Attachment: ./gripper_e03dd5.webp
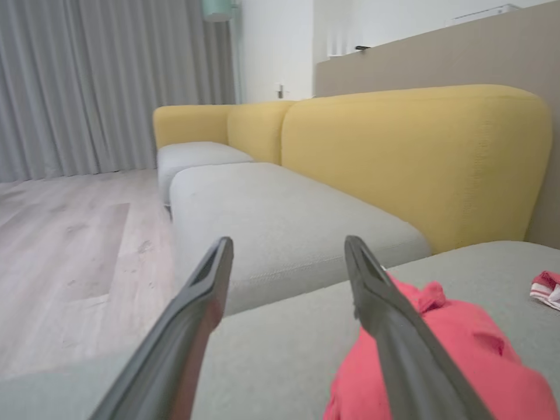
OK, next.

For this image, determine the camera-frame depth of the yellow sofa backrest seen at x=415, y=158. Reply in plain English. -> Roughly 0.75 metres.
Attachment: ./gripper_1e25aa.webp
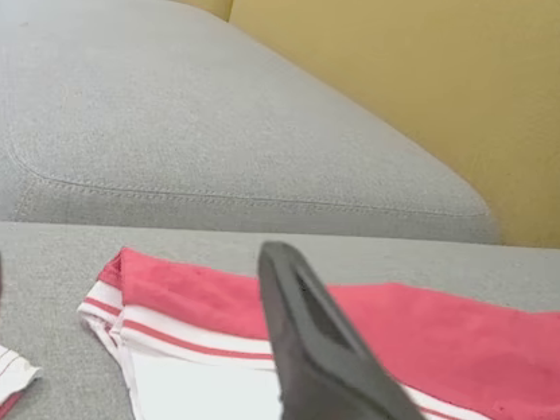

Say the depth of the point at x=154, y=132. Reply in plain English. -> Roughly 0.65 metres.
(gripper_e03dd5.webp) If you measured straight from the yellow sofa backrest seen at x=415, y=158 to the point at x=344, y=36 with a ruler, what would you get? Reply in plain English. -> Roughly 1.35 metres.
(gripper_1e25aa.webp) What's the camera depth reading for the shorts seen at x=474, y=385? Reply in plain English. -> Close to 0.31 metres.
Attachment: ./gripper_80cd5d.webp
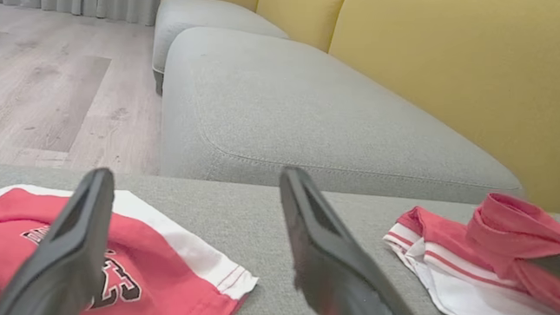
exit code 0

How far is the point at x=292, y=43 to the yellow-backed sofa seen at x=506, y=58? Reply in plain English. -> Somewhere around 0.72 metres.
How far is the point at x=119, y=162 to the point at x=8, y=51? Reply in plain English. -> Somewhere around 1.25 metres.
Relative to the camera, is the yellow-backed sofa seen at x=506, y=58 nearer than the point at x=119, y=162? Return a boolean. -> True
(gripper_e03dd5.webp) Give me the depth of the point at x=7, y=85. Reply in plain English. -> 2.57 metres or so.
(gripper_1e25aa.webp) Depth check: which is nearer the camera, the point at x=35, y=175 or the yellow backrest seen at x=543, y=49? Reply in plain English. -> The point at x=35, y=175 is closest.
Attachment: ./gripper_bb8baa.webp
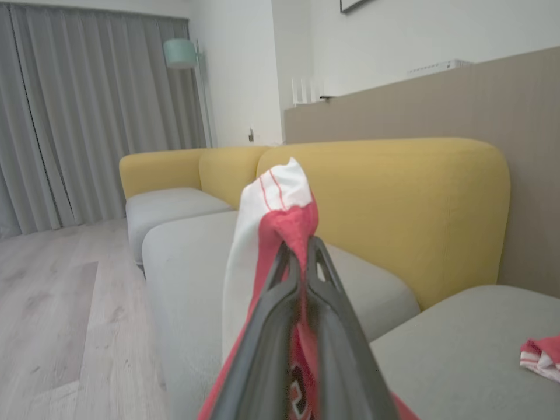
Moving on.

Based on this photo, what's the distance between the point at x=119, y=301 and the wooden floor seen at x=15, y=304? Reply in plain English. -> About 0.56 metres apart.
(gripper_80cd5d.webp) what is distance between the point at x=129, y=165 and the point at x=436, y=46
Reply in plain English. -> I get 0.84 metres.
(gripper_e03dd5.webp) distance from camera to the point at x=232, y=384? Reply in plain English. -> Its depth is about 0.25 metres.
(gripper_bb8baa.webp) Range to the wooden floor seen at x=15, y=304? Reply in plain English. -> Depth: 1.45 metres.
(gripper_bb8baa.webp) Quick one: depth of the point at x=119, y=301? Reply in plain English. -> I'd say 1.39 metres.
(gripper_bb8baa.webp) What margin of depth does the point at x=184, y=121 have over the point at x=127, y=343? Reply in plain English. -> 2.25 metres more distance.
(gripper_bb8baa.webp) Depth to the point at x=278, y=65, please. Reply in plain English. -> It's roughly 1.75 metres from the lens.
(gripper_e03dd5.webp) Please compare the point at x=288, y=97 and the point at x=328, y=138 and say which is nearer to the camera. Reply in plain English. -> That would be the point at x=328, y=138.
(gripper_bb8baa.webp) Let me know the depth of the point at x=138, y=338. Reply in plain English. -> Roughly 1.10 metres from the viewpoint.
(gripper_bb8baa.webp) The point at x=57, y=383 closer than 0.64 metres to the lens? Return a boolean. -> False
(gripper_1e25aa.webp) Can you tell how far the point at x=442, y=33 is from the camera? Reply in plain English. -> The depth is 0.97 metres.
